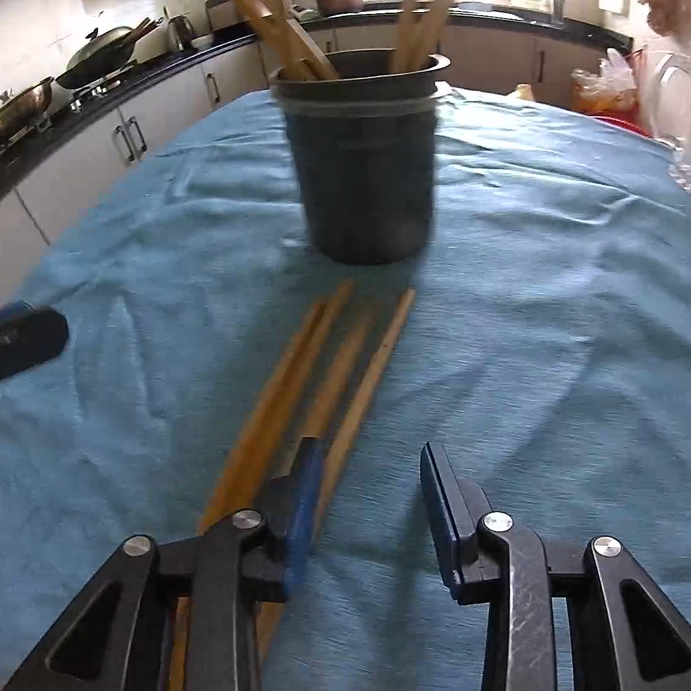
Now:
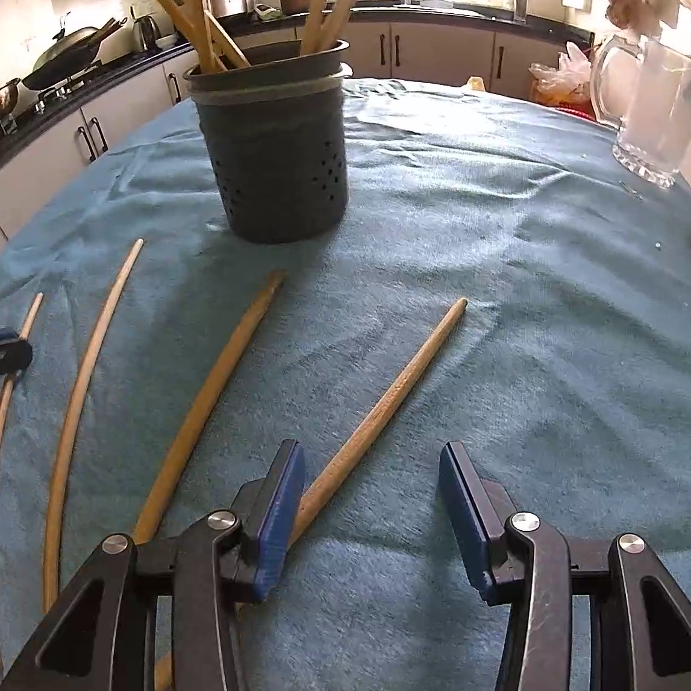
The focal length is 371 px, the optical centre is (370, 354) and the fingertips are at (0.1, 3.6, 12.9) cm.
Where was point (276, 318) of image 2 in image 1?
[376, 349]
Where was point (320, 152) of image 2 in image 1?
[415, 173]
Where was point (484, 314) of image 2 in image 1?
[578, 349]
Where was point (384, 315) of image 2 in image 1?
[484, 349]
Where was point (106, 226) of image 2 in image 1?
[164, 233]
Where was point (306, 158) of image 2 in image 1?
[400, 179]
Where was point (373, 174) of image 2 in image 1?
[453, 193]
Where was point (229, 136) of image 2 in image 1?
[319, 149]
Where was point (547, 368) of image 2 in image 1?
[634, 405]
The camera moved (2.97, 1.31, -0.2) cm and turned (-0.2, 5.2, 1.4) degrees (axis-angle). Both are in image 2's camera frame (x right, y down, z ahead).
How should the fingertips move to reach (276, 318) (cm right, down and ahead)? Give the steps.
Same point in image 1: (376, 349)
Lens distortion: small
Without the rotation = (376, 349) rotated by (0.2, -5.2, -1.4) degrees = (342, 348)
Parallax in x = 342 − 276 = 66 px
Pixels from centre = 342 − 370 = -28 px
Depth = (focal length × move right − pixels from centre × move ahead) ÷ parallax = (371 × 2.97 − (-28) × (-0.2)) ÷ 66 = (1101.87 − 5.6) ÷ 66 = 1096.27 ÷ 66 = 16.6 cm
Right of the camera = (x − centre x) × depth ÷ focal length = (276 − 370) × 16.6 ÷ 371 = -4.2 cm
Down from the camera = (y − centre y) × depth ÷ focal length = (318 − 354) × 16.6 ÷ 371 = -1.6 cm
From the fingertips = (right, down, depth) − fingertips = (-4.2, -1.6, 16.6) − (0.1, 3.6, 12.9) = (-4.3, -5.2, 3.7) cm
Between the fingers? no
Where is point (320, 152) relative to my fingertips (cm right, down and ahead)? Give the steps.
Same point in image 1: (415, 173)
Lens distortion: too large to triangulate
Depth ≈ 15.8 cm
Right of the camera ≈ -2.4 cm
Down from the camera ≈ -9.7 cm
From the fingertips = (right, down, depth) − fingertips = (-2.4, -9.7, 15.8) − (0.1, 3.6, 12.9) = (-2.5, -13.3, 2.9) cm
Between the fingers? no
